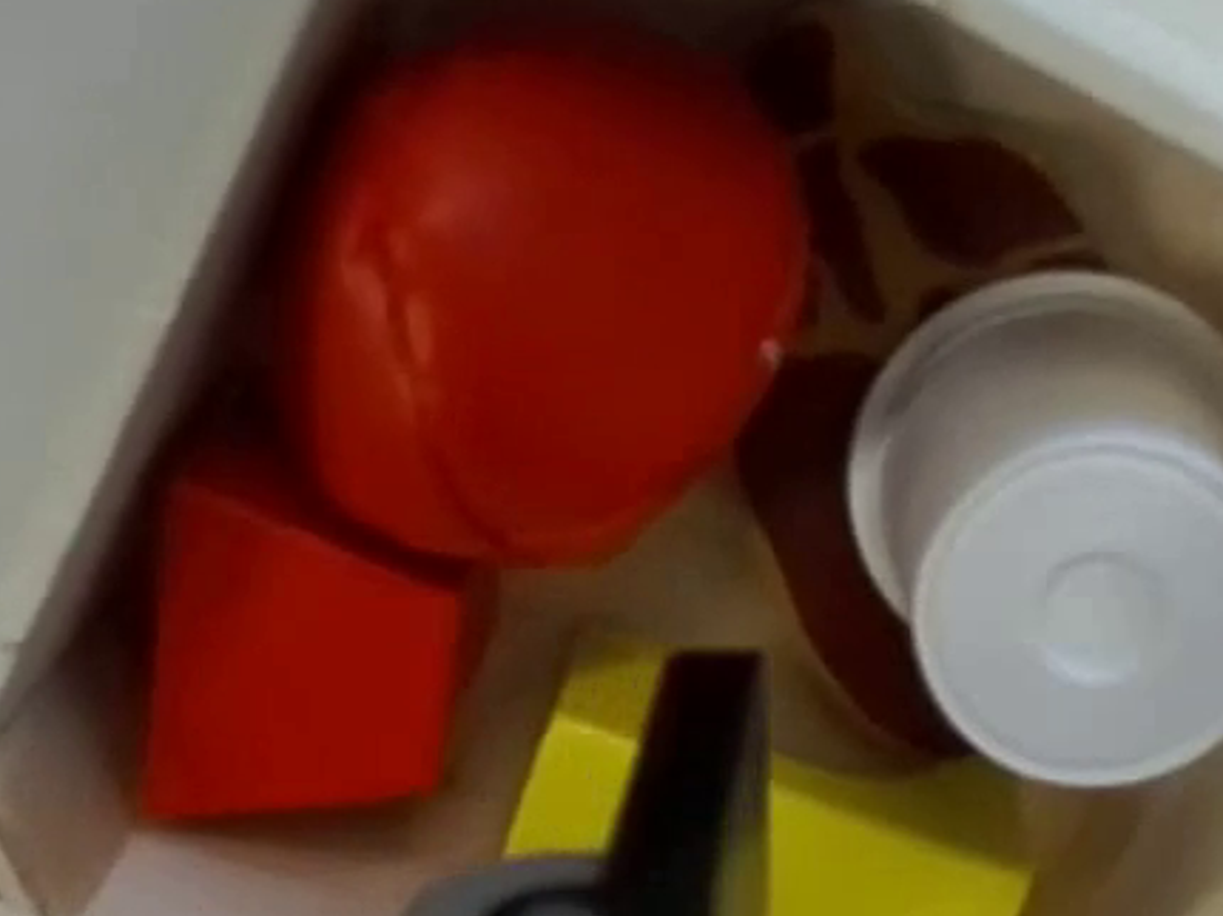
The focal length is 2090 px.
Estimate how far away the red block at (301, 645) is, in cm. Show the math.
True size ≈ 3.4 cm
Opposite edges: (148, 633), (471, 659)
Size in the image = √((471 - 148)² + (659 - 633)²) = 324 px
Depth = focal length · true size / size in the image = 2090 · 3.4 / 324 = 21.9 cm
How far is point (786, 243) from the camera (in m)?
0.22
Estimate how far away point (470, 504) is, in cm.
21.9
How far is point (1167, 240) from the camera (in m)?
0.25
